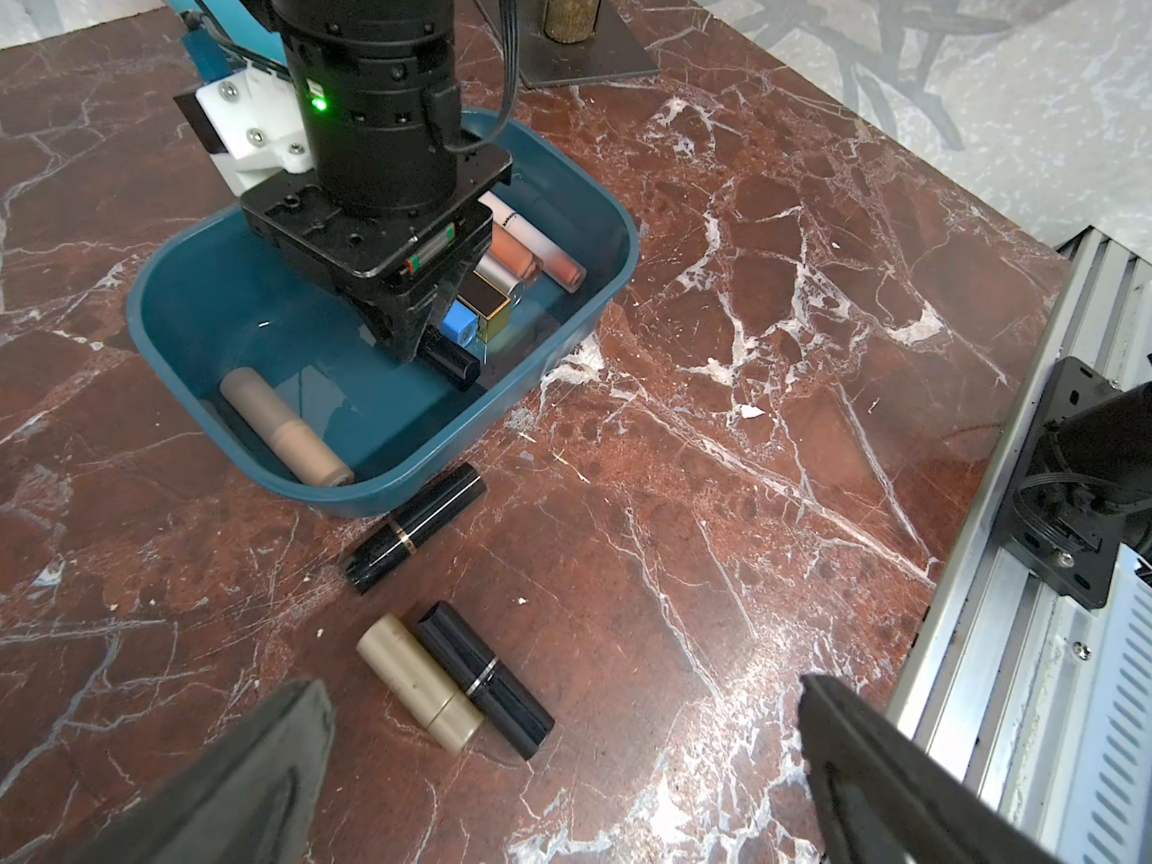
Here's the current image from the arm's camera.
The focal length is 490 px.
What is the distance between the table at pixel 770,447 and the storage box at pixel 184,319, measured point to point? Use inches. 13.6 inches
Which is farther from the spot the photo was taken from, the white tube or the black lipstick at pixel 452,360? the white tube
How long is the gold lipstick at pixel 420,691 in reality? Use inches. 2.5 inches
